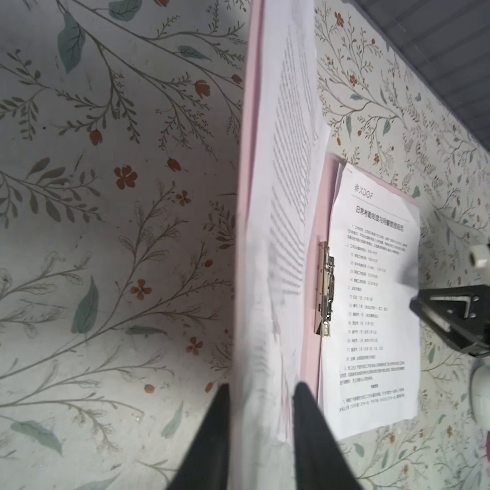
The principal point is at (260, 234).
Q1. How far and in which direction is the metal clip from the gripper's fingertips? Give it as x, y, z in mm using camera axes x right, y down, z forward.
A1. 75, -26, 227

